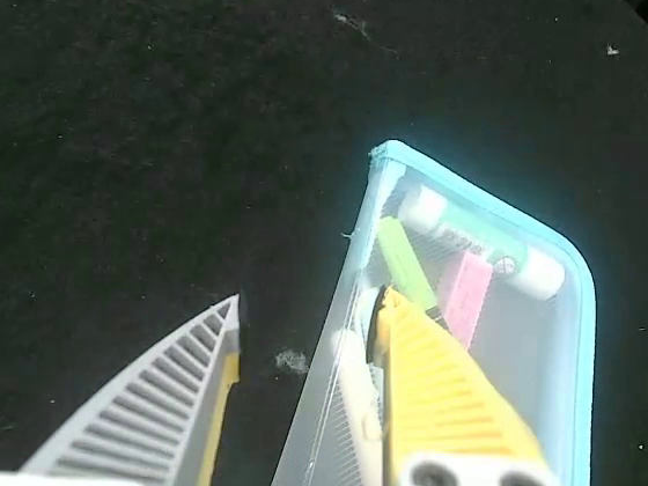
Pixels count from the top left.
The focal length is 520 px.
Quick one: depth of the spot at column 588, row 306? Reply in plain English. Roughly 10.3 in.
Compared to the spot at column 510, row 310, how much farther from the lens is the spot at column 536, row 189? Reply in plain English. The spot at column 536, row 189 sits 1.6 in further back.
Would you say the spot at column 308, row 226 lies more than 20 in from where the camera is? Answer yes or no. No.
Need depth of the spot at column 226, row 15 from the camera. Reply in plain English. It's about 10.3 in away.
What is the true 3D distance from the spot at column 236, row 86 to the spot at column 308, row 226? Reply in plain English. About 3.0 in apart.
